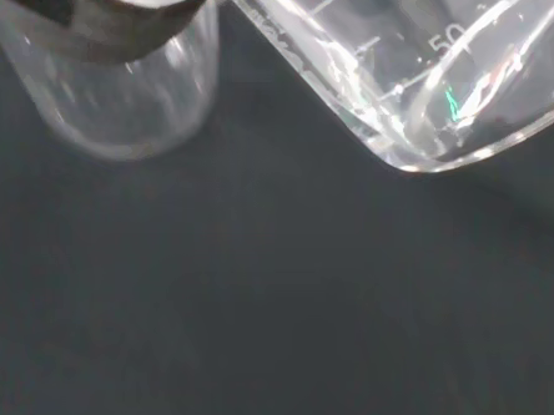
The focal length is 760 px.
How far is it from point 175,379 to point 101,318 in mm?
31

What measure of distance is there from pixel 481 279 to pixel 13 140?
0.17 m

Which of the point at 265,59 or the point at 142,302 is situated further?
the point at 265,59

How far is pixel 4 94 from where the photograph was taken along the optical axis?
0.886ft

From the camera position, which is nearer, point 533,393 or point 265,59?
point 533,393

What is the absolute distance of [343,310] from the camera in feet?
0.82

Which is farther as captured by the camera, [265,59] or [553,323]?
[265,59]

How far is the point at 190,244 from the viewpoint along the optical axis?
25.5cm

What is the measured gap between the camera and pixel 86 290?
24.8 cm

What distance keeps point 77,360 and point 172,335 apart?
30mm

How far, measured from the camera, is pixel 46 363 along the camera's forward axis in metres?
0.24

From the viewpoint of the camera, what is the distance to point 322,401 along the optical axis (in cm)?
24.0

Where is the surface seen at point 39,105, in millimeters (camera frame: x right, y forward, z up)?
(-83, 266, 36)

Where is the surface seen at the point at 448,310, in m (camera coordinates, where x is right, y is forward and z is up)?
(0.057, 0.253, -0.034)

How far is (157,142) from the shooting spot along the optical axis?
10.47 inches

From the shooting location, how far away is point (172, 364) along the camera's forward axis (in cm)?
24.2

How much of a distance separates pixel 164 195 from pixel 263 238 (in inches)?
1.48

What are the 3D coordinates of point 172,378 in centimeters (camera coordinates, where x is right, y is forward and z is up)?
(-3.3, 24.0, -5.4)

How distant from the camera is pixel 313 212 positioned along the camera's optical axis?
0.26 m

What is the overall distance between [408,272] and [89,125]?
0.12 m
